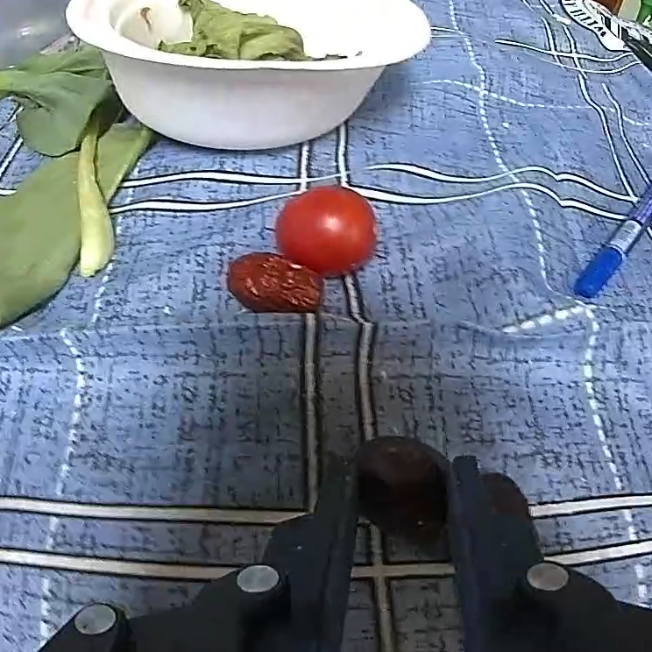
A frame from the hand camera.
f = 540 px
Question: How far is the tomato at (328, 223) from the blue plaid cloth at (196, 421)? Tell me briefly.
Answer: 2.8 inches

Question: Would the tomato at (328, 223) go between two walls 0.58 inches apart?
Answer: No.

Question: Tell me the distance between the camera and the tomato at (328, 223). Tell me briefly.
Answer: Close to 6.3 inches.

